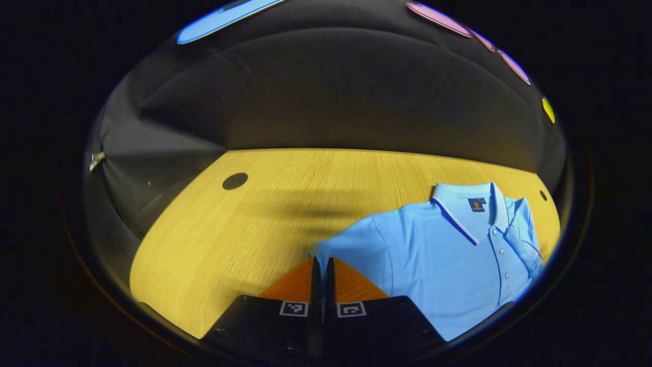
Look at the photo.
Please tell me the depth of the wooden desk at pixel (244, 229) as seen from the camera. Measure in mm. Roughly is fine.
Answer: approximately 177 mm
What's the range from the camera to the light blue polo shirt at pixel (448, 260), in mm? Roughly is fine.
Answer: approximately 127 mm
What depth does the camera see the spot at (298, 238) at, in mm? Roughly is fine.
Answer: approximately 170 mm
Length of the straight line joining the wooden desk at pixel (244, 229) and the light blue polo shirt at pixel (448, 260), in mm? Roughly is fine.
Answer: approximately 242 mm
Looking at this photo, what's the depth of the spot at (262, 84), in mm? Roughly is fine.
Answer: approximately 195 mm
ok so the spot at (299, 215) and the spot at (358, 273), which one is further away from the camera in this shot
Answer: the spot at (299, 215)
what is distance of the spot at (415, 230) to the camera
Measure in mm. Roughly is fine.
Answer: approximately 168 mm
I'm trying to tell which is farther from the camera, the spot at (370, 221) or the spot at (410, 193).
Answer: the spot at (410, 193)
